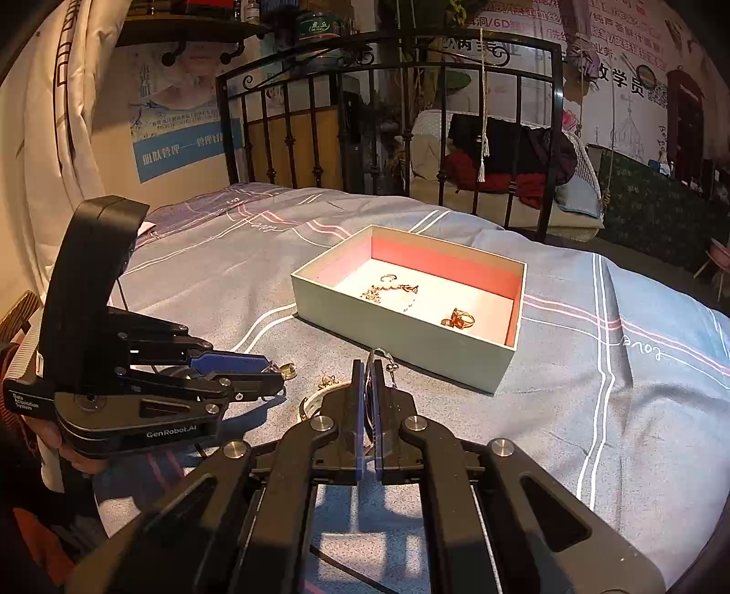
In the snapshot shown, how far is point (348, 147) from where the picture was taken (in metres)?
0.879

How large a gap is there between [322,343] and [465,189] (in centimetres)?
123.5

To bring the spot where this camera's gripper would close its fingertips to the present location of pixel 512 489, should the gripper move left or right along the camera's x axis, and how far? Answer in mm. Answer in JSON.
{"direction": "right", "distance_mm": 34}

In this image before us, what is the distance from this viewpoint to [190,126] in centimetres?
81.7

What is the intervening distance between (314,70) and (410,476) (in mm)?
1491

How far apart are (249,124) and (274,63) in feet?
1.836

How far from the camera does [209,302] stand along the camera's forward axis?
287 millimetres

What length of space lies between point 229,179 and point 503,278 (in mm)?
1234

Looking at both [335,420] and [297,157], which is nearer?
[335,420]

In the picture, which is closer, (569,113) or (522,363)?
(522,363)

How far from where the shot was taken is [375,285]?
12.65 inches

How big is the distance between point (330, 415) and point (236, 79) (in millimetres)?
1380

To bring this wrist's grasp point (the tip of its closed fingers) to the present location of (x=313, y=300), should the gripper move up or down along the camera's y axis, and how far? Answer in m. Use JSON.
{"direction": "up", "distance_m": 0.032}

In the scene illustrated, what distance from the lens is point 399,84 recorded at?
1775 millimetres

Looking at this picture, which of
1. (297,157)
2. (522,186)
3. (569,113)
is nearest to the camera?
(297,157)

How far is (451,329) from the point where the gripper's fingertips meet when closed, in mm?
81

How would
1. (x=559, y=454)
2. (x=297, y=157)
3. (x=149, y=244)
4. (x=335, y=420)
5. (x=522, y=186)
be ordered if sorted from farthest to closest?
(x=522, y=186)
(x=297, y=157)
(x=149, y=244)
(x=559, y=454)
(x=335, y=420)

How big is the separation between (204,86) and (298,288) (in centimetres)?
118.5

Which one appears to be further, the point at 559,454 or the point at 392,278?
the point at 392,278

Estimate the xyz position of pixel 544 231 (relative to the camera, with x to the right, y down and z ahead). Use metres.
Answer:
(0.560, -0.198, 0.725)

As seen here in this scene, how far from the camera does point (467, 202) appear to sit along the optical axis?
120.2 centimetres

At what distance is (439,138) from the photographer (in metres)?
1.446

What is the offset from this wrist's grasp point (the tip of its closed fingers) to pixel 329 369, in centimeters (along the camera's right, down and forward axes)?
(-2.8, 2.2, 8.6)

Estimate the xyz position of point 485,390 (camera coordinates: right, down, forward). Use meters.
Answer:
(0.093, 0.072, 0.193)

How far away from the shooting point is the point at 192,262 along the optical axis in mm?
383

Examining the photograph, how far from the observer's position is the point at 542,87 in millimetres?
1501

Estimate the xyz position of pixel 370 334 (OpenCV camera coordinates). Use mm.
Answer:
(6, 31, 229)
